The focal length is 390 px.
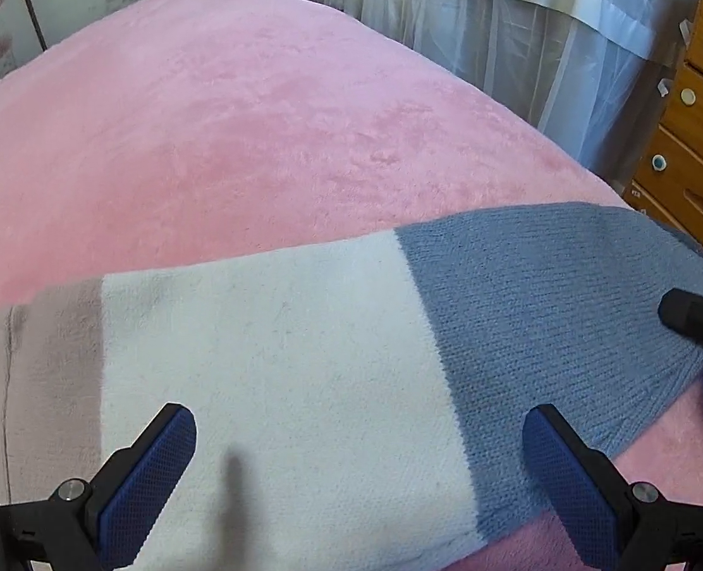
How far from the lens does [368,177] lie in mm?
214

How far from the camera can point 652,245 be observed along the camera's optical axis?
0.561 feet

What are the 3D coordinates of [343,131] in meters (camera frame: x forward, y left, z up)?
(0.244, 0.005, 0.102)

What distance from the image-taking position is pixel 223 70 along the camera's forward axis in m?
0.326

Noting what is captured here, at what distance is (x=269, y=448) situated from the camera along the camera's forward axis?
0.129 meters

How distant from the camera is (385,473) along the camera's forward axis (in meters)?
0.122

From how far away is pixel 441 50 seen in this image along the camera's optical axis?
86.8 centimetres

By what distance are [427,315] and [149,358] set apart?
120 mm

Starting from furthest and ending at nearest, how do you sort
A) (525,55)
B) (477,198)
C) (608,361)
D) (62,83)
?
(525,55), (62,83), (477,198), (608,361)

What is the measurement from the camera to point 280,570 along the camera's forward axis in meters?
0.104

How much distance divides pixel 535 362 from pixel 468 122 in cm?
18.3

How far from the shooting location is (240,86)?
0.298 metres

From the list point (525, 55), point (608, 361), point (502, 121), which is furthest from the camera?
point (525, 55)

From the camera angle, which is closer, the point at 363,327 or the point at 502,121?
the point at 363,327

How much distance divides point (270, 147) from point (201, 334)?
135 mm

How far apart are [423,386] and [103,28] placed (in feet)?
3.770

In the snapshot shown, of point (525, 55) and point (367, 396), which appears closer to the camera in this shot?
point (367, 396)

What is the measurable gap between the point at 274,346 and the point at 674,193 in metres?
0.841

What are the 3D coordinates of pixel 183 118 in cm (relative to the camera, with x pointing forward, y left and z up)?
(27.6, 13.7, 13.7)

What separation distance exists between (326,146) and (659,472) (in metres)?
0.249

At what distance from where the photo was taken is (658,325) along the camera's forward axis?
14.0 centimetres

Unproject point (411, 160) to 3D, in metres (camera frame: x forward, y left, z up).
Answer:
(0.222, -0.035, 0.074)

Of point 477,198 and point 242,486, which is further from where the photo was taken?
point 477,198
